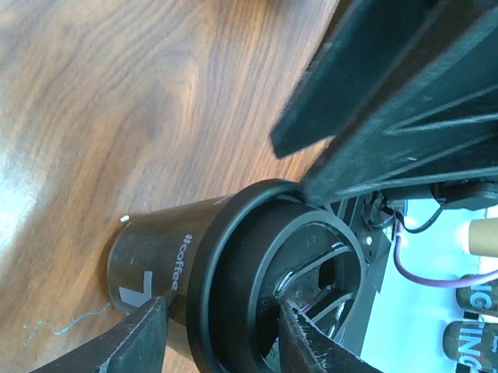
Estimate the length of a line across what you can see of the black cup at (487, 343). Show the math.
Actual size ≈ 7.3 cm
Edge pixels: (480, 369), (493, 322)
Size in pixels = √((493 − 480)² + (369 − 322)²) = 49 px
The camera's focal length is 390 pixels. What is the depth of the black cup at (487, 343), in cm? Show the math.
Distance = focal length × actual size ÷ size in pixels = 390 × 7.3 ÷ 49 = 58.1 cm
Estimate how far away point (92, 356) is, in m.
0.090
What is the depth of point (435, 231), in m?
0.590
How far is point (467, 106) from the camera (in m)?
0.124
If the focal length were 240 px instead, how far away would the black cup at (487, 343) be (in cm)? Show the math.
Distance = focal length × actual size ÷ size in pixels = 240 × 7.3 ÷ 49 = 35.8 cm
